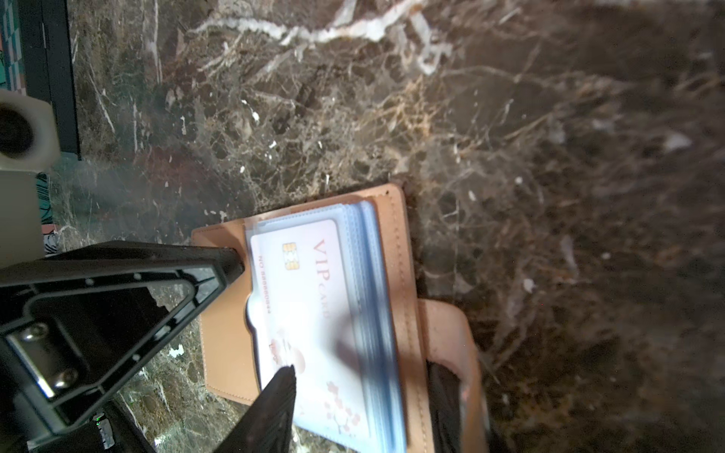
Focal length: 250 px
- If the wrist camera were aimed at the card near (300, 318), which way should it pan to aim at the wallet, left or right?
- Right.
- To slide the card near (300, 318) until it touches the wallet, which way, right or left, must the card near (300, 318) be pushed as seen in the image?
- Right.
